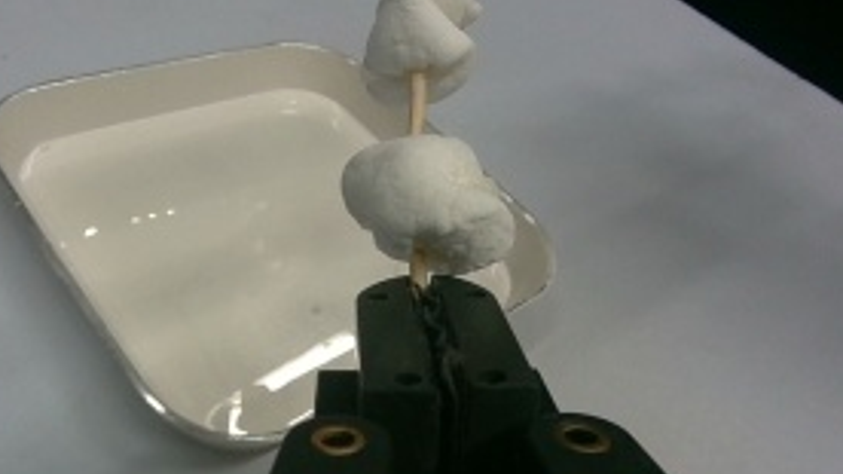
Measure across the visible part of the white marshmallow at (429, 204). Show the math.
True size ≈ 2.2 cm
Edge pixels: (376, 235), (483, 175)
Size in the image = √((483 − 376)² + (235 − 175)²) = 123 px
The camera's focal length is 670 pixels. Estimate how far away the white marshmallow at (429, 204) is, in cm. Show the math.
Depth = focal length × true size ÷ size in the image = 670 × 2.2 ÷ 123 = 12.0 cm
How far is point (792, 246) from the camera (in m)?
0.305
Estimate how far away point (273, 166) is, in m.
0.248
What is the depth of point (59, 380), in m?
0.175
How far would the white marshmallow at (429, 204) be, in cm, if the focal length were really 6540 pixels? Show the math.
Depth = focal length × true size ÷ size in the image = 6540 × 2.2 ÷ 123 = 117.0 cm
